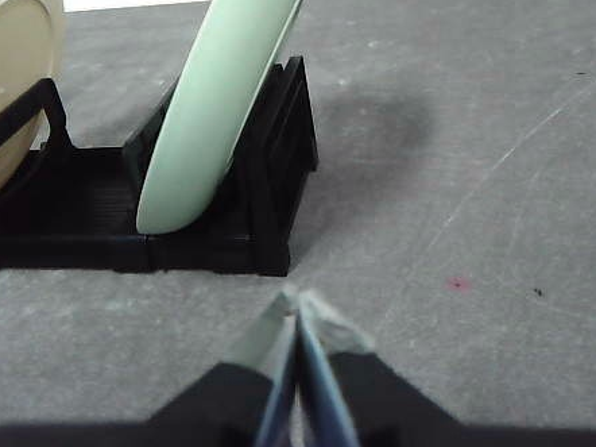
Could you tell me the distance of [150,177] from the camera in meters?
0.26

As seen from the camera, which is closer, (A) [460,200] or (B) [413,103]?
(A) [460,200]

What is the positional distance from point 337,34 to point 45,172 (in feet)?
1.08

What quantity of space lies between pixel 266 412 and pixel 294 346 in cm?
2.6

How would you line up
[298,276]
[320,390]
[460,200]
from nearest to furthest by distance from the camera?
[320,390]
[298,276]
[460,200]

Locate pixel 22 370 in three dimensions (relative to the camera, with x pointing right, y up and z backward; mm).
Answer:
(-135, -72, -303)

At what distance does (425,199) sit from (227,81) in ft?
0.56

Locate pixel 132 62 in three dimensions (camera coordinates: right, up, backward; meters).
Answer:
(-0.174, 0.169, -0.633)

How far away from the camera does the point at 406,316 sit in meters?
0.29

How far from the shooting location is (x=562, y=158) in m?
0.38

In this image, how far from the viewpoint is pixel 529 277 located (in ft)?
0.99

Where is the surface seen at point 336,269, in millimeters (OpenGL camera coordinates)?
(21, -25, -330)

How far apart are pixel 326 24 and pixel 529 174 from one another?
1.124 ft

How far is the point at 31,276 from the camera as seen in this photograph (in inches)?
14.32

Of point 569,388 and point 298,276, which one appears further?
point 298,276

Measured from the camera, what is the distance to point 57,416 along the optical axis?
0.912 ft

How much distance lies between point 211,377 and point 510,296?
0.765ft

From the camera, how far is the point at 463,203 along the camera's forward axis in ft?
1.18

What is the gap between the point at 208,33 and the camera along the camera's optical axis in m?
0.23

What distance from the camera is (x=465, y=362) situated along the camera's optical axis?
26.9 cm

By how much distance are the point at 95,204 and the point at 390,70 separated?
0.27 meters

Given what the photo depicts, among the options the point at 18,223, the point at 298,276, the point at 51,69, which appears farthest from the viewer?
the point at 51,69
